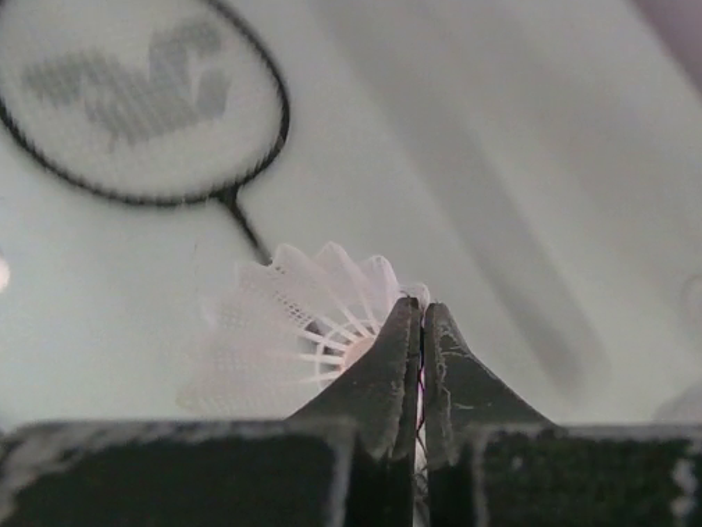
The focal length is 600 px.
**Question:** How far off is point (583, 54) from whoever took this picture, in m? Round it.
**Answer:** roughly 0.64m

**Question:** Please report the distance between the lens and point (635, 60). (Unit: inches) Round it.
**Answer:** roughly 26in

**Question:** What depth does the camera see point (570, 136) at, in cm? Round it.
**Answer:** roughly 58cm

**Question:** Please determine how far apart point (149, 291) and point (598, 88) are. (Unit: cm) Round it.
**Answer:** roughly 50cm

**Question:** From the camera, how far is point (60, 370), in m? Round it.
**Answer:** roughly 0.38m

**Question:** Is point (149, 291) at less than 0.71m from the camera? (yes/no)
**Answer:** yes

